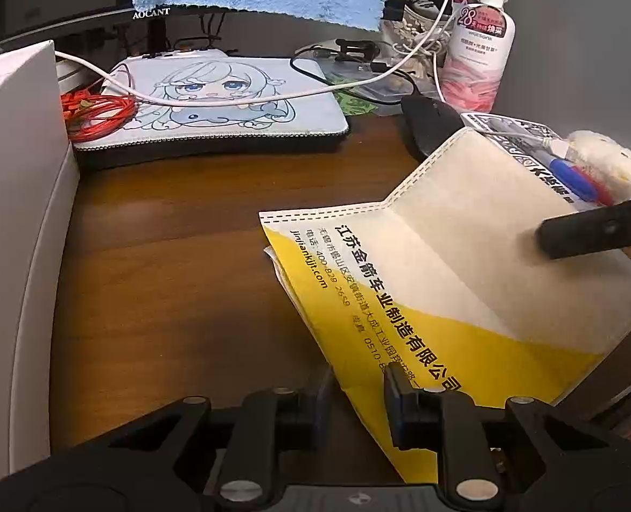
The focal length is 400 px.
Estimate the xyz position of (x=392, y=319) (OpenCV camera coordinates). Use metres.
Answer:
(0.037, 0.031, 0.190)

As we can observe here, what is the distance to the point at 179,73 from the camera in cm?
35.0

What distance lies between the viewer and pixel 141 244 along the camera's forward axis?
0.226 metres

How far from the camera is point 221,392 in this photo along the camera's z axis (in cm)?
16.2

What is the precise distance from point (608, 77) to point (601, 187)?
6.30 inches

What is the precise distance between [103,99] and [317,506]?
0.360 metres

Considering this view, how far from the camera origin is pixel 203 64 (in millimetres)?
374

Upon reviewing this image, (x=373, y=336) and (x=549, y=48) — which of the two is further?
(x=549, y=48)

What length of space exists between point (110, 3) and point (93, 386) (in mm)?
395

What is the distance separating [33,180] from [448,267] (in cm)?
23.2

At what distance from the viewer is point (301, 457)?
142 millimetres

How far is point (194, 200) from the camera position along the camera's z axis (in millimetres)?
262

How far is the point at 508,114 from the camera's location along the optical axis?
18.67 inches

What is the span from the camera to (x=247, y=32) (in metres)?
0.484

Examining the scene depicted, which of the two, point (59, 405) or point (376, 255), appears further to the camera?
point (376, 255)

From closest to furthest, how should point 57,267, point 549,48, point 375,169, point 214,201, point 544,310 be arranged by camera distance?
point 544,310, point 57,267, point 214,201, point 375,169, point 549,48

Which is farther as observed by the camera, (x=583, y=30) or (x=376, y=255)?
(x=583, y=30)

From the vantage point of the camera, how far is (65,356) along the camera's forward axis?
164mm

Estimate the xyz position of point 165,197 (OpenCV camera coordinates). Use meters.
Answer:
(-0.105, -0.041, 0.264)

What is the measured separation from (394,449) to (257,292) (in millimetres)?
105

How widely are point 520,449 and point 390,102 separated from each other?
379 millimetres

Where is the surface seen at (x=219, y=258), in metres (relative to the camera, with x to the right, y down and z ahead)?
(-0.054, 0.001, 0.223)

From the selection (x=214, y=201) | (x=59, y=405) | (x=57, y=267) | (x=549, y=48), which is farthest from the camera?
(x=549, y=48)
